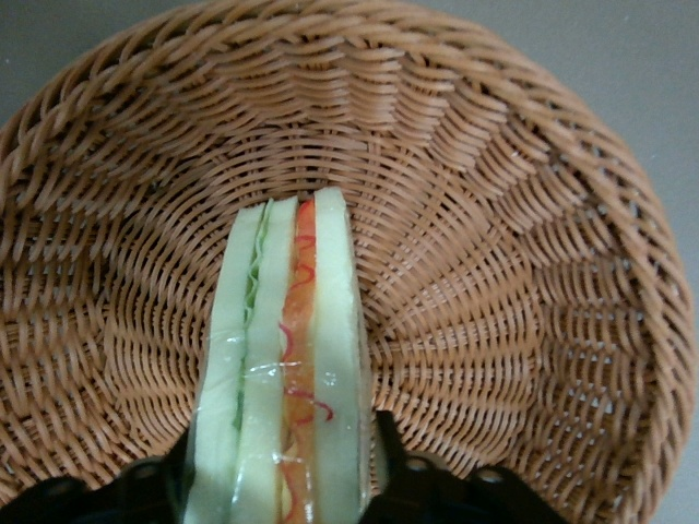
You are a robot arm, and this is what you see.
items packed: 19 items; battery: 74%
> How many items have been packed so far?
19 items have been packed so far.
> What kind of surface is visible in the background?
The background is a plain grey surface.
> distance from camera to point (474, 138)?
161mm
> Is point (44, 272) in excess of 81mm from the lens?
yes
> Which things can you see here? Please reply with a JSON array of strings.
["wrapped sandwich", "wicker basket", "black gripper fingers", "grey surface"]
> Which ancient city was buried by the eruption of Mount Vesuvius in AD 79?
Pompeii
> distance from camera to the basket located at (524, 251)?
189mm
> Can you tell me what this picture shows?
A black gripper is holding a plastic-wrapped sandwich with green and orange-red fillings over a round brown wicker basket.
